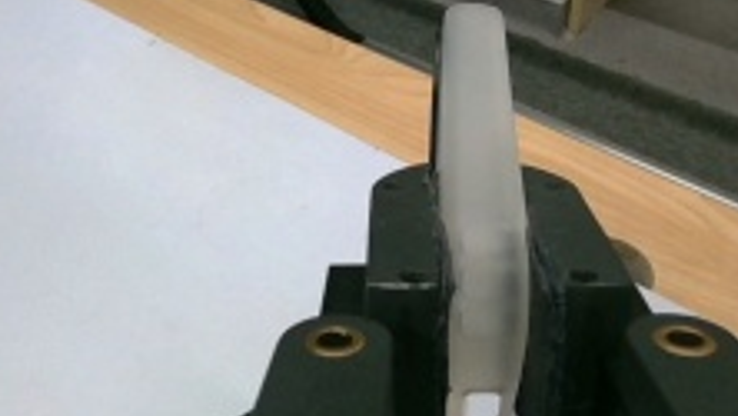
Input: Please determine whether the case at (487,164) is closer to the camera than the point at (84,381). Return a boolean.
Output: True
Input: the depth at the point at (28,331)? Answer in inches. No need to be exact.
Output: 14
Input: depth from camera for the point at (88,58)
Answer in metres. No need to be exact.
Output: 0.52
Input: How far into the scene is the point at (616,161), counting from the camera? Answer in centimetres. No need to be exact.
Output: 44
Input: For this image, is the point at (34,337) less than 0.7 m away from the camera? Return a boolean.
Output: True
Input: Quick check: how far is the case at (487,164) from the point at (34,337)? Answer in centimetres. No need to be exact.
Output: 33
